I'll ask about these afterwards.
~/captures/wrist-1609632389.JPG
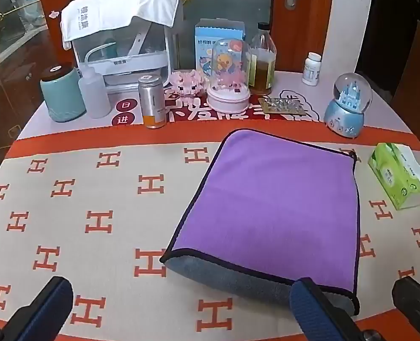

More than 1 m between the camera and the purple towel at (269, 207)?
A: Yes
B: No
B

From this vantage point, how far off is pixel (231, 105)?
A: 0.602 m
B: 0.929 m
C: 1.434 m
A

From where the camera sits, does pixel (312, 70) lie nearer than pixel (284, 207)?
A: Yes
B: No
B

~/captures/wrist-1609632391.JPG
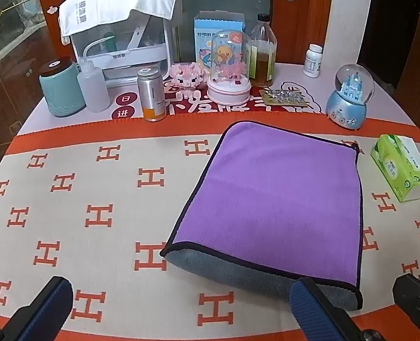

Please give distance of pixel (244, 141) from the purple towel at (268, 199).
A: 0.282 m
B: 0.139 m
B

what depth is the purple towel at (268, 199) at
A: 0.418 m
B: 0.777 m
A

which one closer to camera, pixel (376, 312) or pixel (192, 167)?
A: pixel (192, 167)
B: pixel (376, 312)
B

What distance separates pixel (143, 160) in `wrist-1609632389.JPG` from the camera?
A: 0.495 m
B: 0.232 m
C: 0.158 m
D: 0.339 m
A

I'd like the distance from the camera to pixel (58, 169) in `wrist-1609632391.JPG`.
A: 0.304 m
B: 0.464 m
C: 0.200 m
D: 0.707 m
B

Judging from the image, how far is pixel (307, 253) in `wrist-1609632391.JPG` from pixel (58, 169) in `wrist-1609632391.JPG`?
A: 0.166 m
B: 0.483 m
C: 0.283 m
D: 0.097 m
B

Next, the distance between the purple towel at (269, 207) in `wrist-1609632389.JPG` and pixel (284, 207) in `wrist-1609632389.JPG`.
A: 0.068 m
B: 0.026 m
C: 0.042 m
B

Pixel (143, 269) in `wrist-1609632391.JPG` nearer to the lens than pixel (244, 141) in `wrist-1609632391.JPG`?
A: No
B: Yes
B

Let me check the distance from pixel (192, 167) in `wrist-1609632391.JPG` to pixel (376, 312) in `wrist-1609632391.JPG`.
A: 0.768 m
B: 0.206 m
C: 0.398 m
C

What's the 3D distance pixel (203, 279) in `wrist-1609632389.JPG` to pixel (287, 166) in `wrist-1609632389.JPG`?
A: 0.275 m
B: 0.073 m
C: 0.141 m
A

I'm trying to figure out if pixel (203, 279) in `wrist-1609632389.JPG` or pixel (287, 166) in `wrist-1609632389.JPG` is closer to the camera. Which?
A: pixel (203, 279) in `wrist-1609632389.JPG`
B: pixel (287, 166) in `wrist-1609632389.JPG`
A

